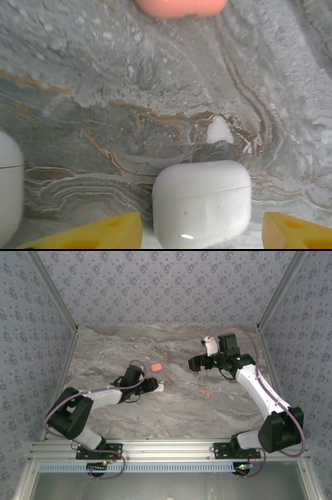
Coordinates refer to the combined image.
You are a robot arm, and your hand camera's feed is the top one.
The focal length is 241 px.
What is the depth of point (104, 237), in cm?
6.8
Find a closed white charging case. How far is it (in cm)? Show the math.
Pixel: (201, 202)
Edge pixels: (198, 162), (205, 246)
Apparent size = √((205 − 198)² + (246 − 162)²) = 84 px
Real size ≈ 4.3 cm
Depth = focal length × real size ÷ apparent size = 241 × 4.3 ÷ 84 = 12.3 cm
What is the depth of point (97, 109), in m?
0.112
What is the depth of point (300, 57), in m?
0.209
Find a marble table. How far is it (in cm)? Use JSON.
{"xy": [305, 80], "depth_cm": 21.2}
